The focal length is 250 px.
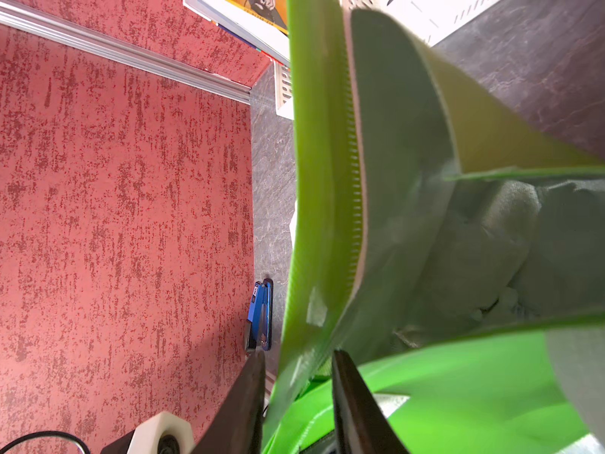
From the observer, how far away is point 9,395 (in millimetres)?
443

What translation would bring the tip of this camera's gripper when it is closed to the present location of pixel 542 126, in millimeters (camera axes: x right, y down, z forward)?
(218, -134, 139)

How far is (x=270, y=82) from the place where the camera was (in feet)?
2.111

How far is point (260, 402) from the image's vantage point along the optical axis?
8.3 cm

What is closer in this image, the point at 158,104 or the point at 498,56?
the point at 498,56

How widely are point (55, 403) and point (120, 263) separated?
0.261 metres

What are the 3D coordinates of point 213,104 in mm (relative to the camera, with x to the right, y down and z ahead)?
(-263, -333, 729)

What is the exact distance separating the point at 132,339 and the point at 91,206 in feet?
0.943

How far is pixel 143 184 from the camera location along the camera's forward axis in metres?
0.601

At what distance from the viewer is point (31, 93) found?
0.494 m

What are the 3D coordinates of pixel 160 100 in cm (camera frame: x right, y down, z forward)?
(-37.1, -30.5, 64.1)

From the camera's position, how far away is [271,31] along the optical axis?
369mm

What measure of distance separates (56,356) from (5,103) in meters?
0.471

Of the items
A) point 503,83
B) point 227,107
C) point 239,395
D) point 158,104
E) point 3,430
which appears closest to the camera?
point 239,395

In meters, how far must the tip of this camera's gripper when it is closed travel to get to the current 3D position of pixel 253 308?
0.524

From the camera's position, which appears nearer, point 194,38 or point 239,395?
point 239,395

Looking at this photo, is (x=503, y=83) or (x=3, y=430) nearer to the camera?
(x=503, y=83)

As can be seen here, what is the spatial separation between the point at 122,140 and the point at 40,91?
6.26 inches

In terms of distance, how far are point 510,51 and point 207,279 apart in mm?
685

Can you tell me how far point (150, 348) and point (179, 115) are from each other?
548 mm

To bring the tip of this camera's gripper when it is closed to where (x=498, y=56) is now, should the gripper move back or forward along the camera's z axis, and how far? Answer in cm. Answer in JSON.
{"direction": "forward", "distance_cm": 16.6}

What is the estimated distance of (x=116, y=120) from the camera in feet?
1.903

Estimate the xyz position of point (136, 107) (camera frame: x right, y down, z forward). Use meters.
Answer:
(-0.410, -0.274, 0.607)

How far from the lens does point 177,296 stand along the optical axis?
2.046 feet

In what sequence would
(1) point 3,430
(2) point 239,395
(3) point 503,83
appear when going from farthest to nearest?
(1) point 3,430, (3) point 503,83, (2) point 239,395

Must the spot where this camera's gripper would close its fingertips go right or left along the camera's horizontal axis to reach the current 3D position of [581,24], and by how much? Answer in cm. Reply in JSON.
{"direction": "right", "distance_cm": 23.5}

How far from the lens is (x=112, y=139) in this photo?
571 mm
